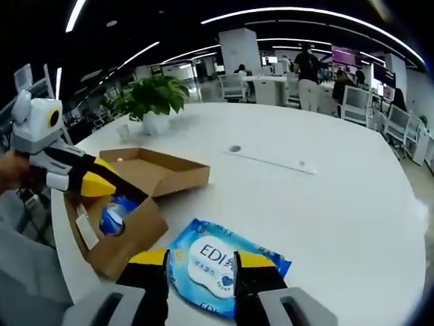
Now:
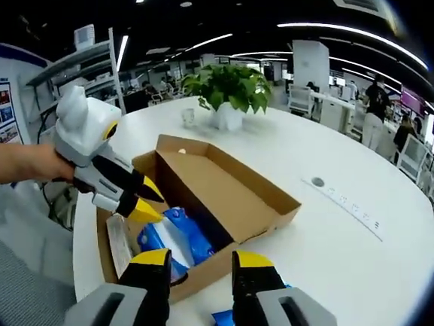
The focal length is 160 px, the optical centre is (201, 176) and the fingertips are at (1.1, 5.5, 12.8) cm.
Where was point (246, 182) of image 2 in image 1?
[167, 166]
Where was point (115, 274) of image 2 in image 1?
[87, 249]
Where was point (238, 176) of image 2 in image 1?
[163, 164]
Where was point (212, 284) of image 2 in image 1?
[157, 241]
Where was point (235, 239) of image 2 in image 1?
[150, 195]
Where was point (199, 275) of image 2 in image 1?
[134, 226]
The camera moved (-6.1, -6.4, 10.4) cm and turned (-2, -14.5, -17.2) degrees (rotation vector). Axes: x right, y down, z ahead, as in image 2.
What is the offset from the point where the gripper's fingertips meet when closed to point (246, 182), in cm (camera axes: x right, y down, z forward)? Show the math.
Match in image 1: (167, 166)
Lens distortion: small
With the camera's turn undone = (167, 166) rotated by (2, 14.5, 17.2) degrees = (213, 157)
Parallax in x = 213 - 246 = -33 px
Pixels from centre = 213 - 201 = 12 px
Depth = (focal length × move right - pixels from centre × move ahead) / parallax = (160 × (-6.1) - 12 × 10.4) / (-33) = (-976 - 124.8) / (-33) = -1100.8 / (-33) = 33.4 cm
Right of the camera ≈ 9.7 cm
Down from the camera ≈ 1.4 cm
Offset = (right, down, depth) - fingertips = (9.7, 1.4, 33.4) - (1.1, 5.5, 12.8) = (8.6, -4.1, 20.6) cm
If I closed now, would that point be between the fingertips? no
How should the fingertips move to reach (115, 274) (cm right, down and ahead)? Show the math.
Match in image 1: (87, 249)
Lens distortion: too large to triangulate
Estimated depth ≈ 15.5 cm
Right of the camera ≈ -11.1 cm
Down from the camera ≈ 12.7 cm
Offset = (right, down, depth) - fingertips = (-11.1, 12.7, 15.5) - (1.1, 5.5, 12.8) = (-12.2, 7.2, 2.7) cm
If I closed now, would that point be between the fingertips? no
